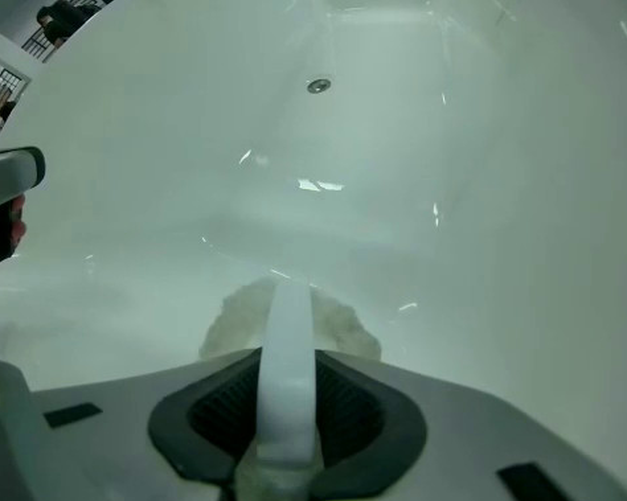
Question: Which is nearer to us in this shot, the spot at [224, 99] or the white handle seen at [290, 366]?
Answer: white handle seen at [290, 366]

Question: Please identify which of the spot at [381, 201] and the spot at [209, 201] is nearest the camera.
Answer: spot at [381, 201]

Question: Given 7 in, is the spot at [221, 116] nearer the camera than that? True or false?
Answer: false

Question: How far from the white handle seen at [290, 366] is the spot at [279, 189] (inches)? Number only.
Answer: 14.1

